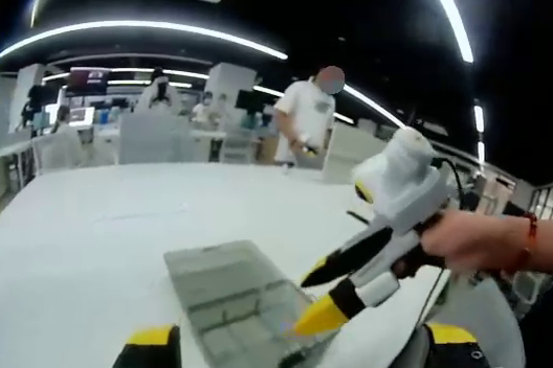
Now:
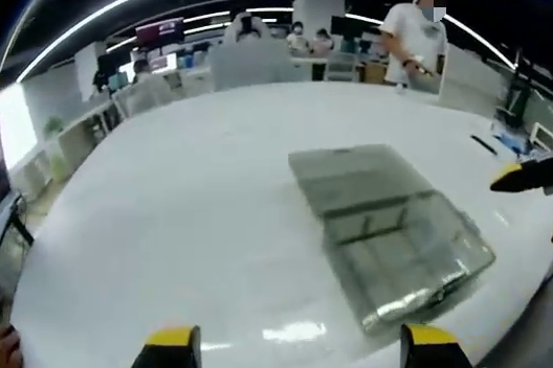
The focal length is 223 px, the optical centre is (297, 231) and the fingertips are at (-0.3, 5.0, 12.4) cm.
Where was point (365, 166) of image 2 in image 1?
[227, 262]
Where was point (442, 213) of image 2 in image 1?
[291, 298]
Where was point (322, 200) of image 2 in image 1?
[188, 295]
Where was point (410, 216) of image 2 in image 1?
[264, 303]
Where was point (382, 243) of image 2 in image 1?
[240, 326]
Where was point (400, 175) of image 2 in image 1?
[255, 268]
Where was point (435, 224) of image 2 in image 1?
[288, 306]
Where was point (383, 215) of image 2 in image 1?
[239, 305]
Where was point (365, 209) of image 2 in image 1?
[221, 302]
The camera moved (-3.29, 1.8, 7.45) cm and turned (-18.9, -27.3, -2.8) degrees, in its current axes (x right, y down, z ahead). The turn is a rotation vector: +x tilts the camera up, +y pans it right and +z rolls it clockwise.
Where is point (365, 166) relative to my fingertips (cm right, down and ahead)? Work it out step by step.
Same point in image 1: (227, 262)
Lens distortion: too large to triangulate
Estimated depth ~ 30.3 cm
Right of the camera ~ 9.7 cm
Down from the camera ~ -9.4 cm
Offset = (right, down, depth) - fingertips = (9.7, -9.4, 30.3) - (-0.3, 5.0, 12.4) = (10.0, -14.4, 17.9) cm
Is that point where the fingertips would close? no
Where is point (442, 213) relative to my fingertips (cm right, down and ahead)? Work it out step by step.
Same point in image 1: (291, 298)
Lens distortion: too large to triangulate
Estimated depth ~ 23.3 cm
Right of the camera ~ 17.9 cm
Down from the camera ~ -2.2 cm
Offset = (right, down, depth) - fingertips = (17.9, -2.2, 23.3) - (-0.3, 5.0, 12.4) = (18.2, -7.2, 10.9) cm
Is that point where the fingertips would close? no
